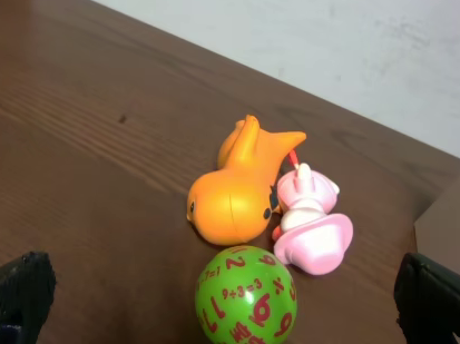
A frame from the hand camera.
The axial distance from the jaws to the yellow toy at (x=230, y=209) is 15 centimeters.
The gripper is lined up with the green ball at (x=246, y=305) once it moves 2 centimeters right and 11 centimeters down.
Looking down the gripper's axis, the fingertips are behind the green ball at (x=246, y=305) by 8 centimeters.
